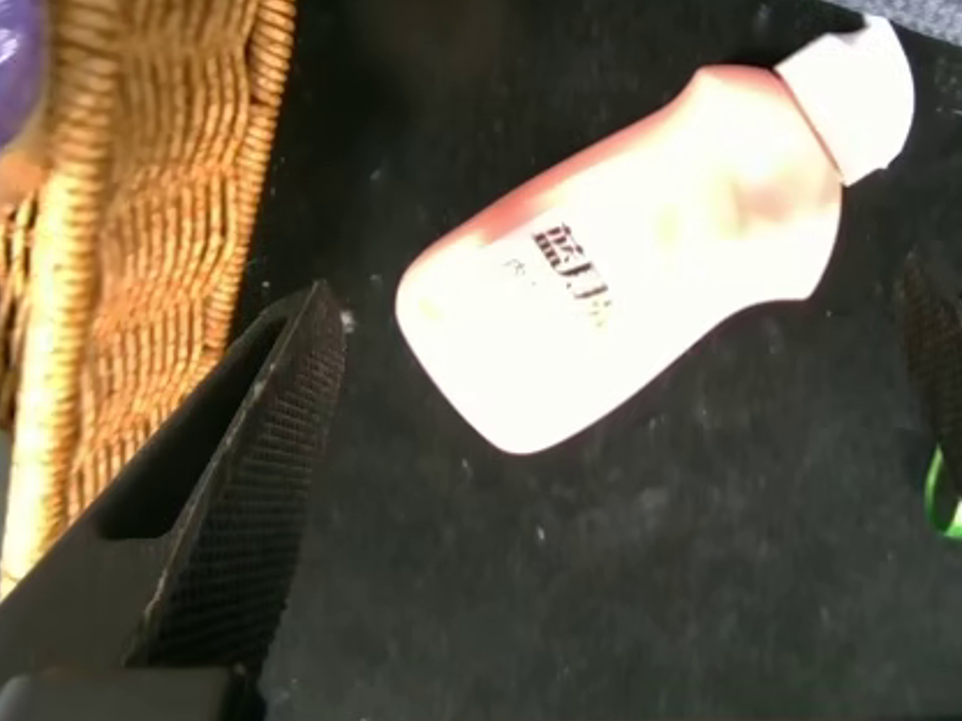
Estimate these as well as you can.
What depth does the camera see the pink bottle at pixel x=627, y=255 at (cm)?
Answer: ~15.0 centimetres
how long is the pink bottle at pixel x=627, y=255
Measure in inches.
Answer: ~4.5 inches
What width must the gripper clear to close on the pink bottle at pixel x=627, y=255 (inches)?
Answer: ~1.8 inches
